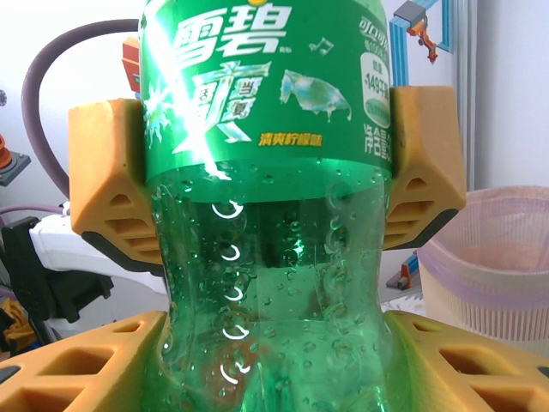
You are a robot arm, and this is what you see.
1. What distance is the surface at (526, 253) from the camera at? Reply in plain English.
Roughly 57.8 centimetres.
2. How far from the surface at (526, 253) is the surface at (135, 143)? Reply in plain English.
About 69.5 centimetres apart.
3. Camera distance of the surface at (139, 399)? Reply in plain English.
The surface at (139, 399) sits about 7.0 centimetres away.
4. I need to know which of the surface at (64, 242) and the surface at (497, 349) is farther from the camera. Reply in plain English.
The surface at (64, 242) lies farther out.
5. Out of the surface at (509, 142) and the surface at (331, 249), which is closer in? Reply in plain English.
That would be the surface at (331, 249).
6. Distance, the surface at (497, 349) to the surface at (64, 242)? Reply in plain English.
Just about 36.4 centimetres.
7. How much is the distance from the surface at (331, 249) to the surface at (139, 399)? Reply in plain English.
Around 5.1 centimetres.
